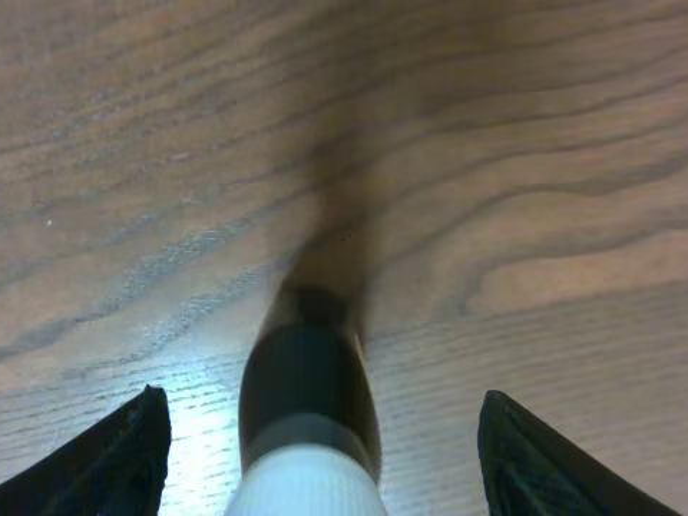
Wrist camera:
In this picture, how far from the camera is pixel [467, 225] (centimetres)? 17.0 cm
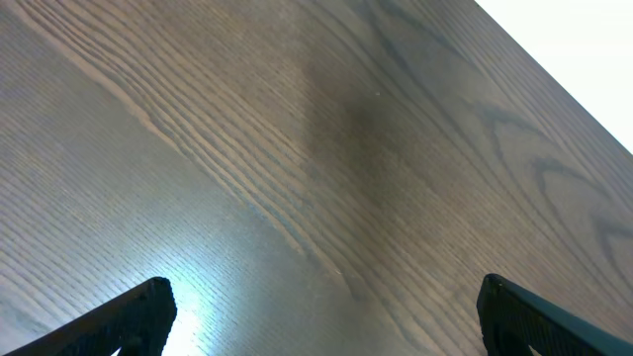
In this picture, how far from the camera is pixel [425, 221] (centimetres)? 35.1 cm
